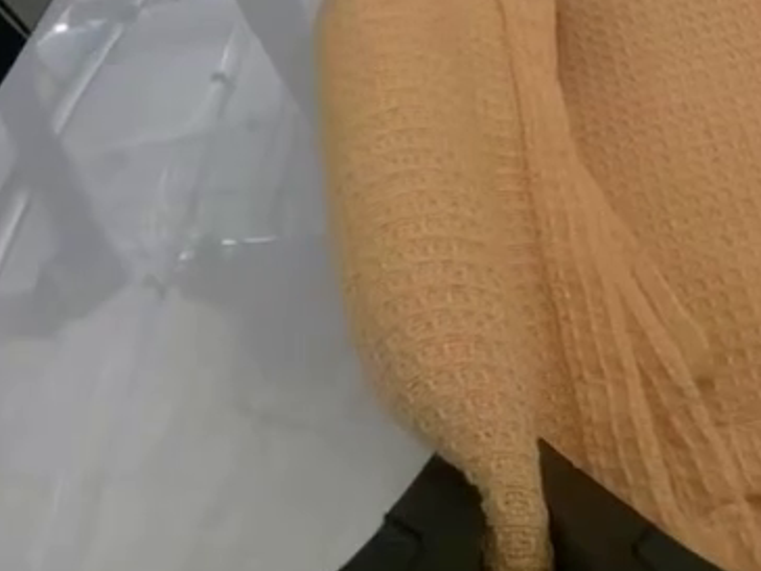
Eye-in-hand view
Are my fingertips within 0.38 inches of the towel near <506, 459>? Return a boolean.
False
